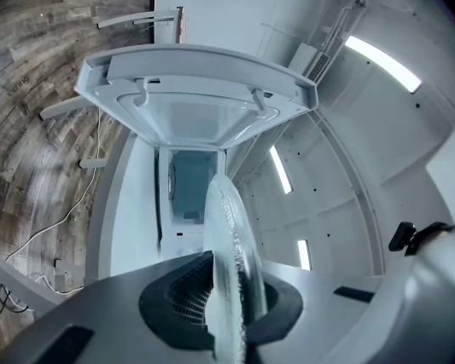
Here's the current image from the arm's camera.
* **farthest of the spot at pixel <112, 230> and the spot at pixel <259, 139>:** spot at pixel <259, 139>
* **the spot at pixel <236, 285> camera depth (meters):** 0.067
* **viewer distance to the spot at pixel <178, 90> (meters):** 0.107
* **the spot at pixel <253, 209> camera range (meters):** 4.922
